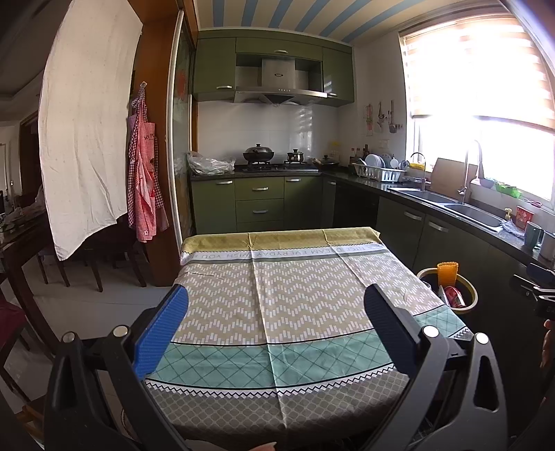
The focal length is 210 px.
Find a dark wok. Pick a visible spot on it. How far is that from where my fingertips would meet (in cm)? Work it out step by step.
Where the fingertips would meet: pixel (275, 283), depth ≈ 13.1 cm
Dark wok: pixel (258, 156), depth ≈ 204.8 cm
Ahead = object depth − fingertip depth = 204.8 − 13.1 = 191.7 cm
Right of the fingertips ≈ -16.5 cm
Down from the fingertips ≈ -74.3 cm
Total distance = √(ahead² + right² + down²) = √(191.7² + (-16.5)² + (-74.3)²) = 206.3 cm
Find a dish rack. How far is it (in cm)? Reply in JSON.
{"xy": [380, 170], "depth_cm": 153.5}
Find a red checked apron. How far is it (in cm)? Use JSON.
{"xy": [144, 173], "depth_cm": 115.3}
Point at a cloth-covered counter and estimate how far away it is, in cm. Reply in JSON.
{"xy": [278, 295], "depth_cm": 43.6}
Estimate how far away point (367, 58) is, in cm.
166.3
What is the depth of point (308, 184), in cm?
206.8
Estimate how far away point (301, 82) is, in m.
2.156
